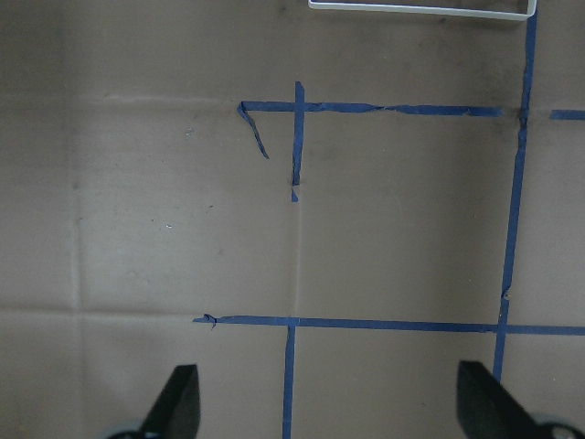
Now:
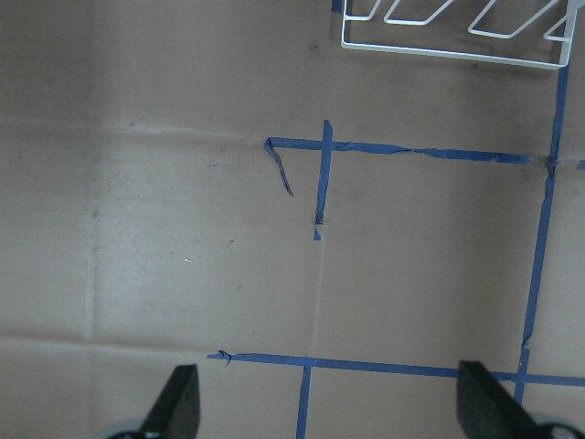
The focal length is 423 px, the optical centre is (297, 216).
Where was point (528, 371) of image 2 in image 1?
[509, 322]
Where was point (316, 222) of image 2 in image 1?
[293, 184]
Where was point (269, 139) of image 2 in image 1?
[242, 103]
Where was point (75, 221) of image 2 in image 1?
[56, 193]
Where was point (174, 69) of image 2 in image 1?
[144, 37]
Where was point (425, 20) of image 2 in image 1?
out of view
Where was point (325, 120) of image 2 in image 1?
[297, 81]
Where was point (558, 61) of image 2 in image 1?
[525, 11]
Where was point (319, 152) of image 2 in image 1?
[292, 113]
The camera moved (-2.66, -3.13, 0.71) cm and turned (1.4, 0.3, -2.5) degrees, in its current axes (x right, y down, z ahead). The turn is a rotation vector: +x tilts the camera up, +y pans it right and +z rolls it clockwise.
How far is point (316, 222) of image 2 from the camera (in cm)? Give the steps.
Same point in image 1: (293, 184)
Lens distortion: small
Corrected for the turn = (293, 184) rotated by (-1.4, -0.3, 2.5) degrees = (292, 194)
Shift in y = 194 - 222 = -28 px
Pixels from centre = 194 - 216 = -22 px
Depth = (focal length * move down - pixels from centre * move ahead) / shift = (423 * (-3.13) - (-22) * 0.71) / (-28) = (-1323.99 - (-15.62)) / (-28) = -1308.37 / (-28) = 46.7 cm
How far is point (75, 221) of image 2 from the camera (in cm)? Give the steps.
Same point in image 1: (56, 193)
Lens distortion: small
Corrected for the turn = (56, 193) rotated by (-1.4, -0.3, 2.5) degrees = (54, 193)
Shift in y = 193 - 221 = -28 px
Pixels from centre = 193 - 216 = -23 px
Depth = (focal length * move down - pixels from centre * move ahead) / shift = (423 * (-3.13) - (-23) * 0.71) / (-28) = (-1323.99 - (-16.33)) / (-28) = -1307.66 / (-28) = 46.7 cm
